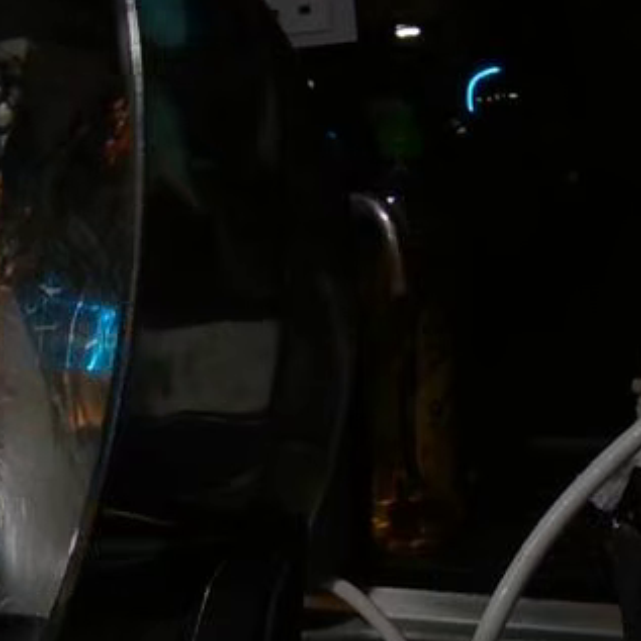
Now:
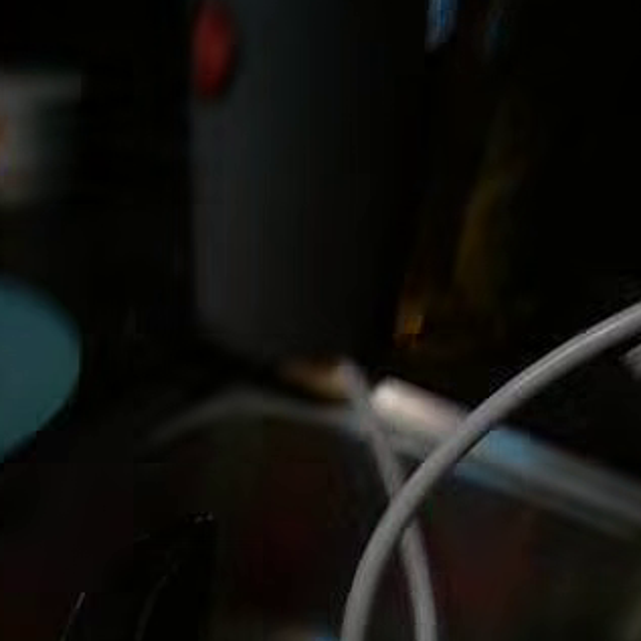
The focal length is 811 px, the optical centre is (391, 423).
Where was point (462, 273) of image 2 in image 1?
[422, 469]
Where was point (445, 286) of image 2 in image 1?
[410, 484]
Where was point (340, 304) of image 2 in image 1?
[323, 527]
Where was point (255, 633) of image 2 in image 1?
out of view
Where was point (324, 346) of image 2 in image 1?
[318, 570]
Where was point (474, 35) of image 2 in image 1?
[381, 273]
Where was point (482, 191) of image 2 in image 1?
[421, 394]
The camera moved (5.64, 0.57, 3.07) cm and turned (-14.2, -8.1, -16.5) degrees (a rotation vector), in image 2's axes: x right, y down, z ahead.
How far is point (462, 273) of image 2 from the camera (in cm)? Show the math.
In image 1: (422, 469)
Lens distortion: small
Without the rotation = (422, 469) rotated by (14.2, 8.1, 16.5) degrees = (553, 292)
Shift in x = 553 − 462 = 91 px
Pixels from centre = 553 − 391 = 162 px
Depth = (focal length × move right − pixels from centre × move ahead) ÷ shift = (811 × 5.64 − 162 × 3.07) ÷ 91 = (4574.04 − 497.34) ÷ 91 = 4076.7 ÷ 91 = 44.8 cm
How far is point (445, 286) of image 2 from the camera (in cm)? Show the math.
In image 1: (410, 484)
Lens distortion: small
Without the rotation = (410, 484) rotated by (14.2, 8.1, 16.5) degrees = (536, 303)
Shift in x = 536 − 445 = 91 px
Pixels from centre = 536 − 391 = 145 px
Depth = (focal length × move right − pixels from centre × move ahead) ÷ shift = (811 × 5.64 − 145 × 3.07) ÷ 91 = (4574.04 − 445.15) ÷ 91 = 4128.89 ÷ 91 = 45.4 cm
